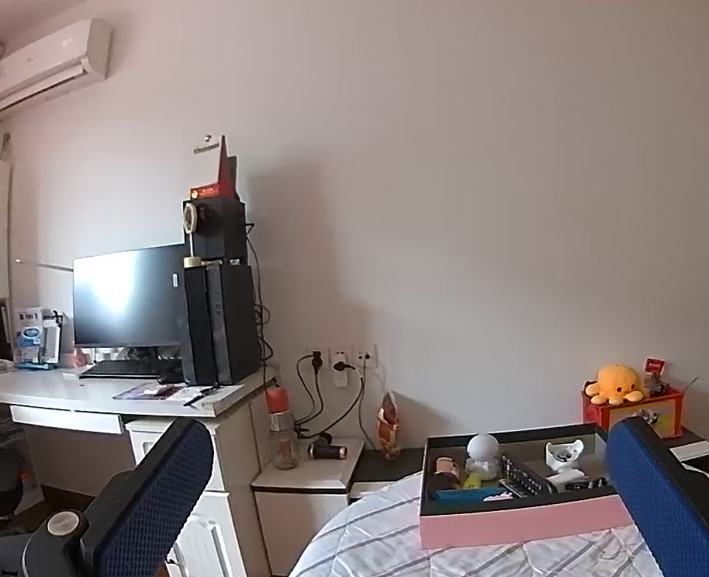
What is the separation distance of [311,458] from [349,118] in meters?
1.202

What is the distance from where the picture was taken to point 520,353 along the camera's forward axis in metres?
1.589

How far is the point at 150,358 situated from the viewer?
1.720 meters

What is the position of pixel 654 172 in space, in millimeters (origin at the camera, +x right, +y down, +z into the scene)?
(1119, -442, 1507)

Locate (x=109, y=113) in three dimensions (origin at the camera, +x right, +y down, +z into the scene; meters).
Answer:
(-1.131, -0.776, 1.869)

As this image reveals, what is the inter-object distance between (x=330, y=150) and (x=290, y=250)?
1.281 ft

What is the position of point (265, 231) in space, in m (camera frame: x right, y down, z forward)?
(-0.328, -0.209, 1.729)

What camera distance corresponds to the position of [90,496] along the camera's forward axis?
75.63 inches

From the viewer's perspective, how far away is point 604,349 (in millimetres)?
1540

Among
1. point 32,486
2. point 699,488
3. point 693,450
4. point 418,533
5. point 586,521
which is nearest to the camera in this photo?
point 699,488

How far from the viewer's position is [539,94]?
1578 mm

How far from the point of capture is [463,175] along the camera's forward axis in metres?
1.620

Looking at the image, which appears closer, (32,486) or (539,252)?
(539,252)

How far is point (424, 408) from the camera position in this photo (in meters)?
1.643

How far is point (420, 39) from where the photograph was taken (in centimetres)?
164.7

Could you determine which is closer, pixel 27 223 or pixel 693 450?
pixel 693 450

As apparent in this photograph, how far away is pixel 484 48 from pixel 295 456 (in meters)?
1.603

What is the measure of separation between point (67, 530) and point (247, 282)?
1561mm

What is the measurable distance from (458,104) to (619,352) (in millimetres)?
1085

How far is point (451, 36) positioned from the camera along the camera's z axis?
1629 mm

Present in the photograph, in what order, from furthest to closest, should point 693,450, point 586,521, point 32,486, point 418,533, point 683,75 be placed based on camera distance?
1. point 32,486
2. point 683,75
3. point 693,450
4. point 418,533
5. point 586,521

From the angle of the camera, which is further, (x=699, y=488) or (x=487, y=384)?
(x=487, y=384)

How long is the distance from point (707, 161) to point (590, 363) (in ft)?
3.136
